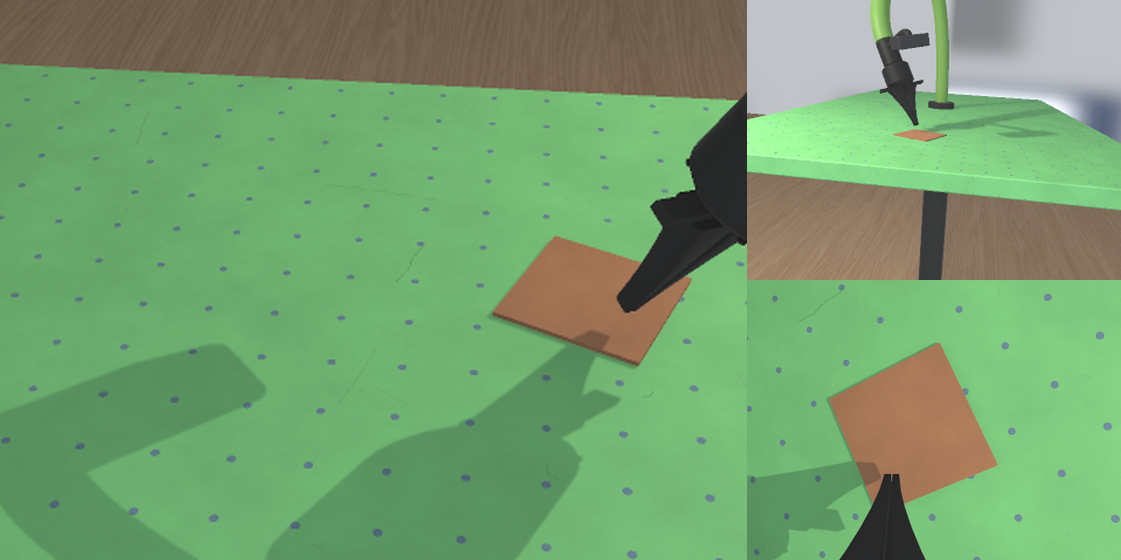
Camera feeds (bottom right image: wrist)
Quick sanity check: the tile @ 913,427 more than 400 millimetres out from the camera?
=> No
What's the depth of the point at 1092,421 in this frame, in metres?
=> 0.159 metres from the camera.
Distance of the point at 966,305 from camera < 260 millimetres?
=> Yes
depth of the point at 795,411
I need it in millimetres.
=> Around 183 millimetres.
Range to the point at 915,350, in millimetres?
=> The depth is 171 millimetres.
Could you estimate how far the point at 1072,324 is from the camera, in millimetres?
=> Estimated at 158 millimetres.
